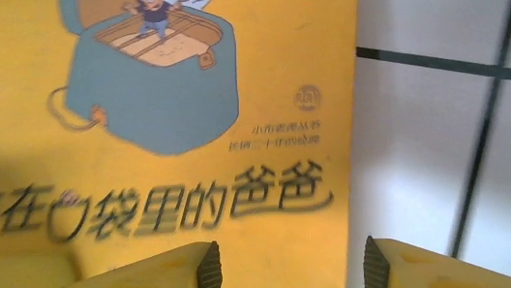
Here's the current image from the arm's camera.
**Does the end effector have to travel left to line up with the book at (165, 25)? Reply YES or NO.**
YES

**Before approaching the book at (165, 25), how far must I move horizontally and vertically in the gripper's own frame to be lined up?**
left by 1.8 inches / up by 1.6 inches

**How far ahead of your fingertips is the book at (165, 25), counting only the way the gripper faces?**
approx. 2.8 inches

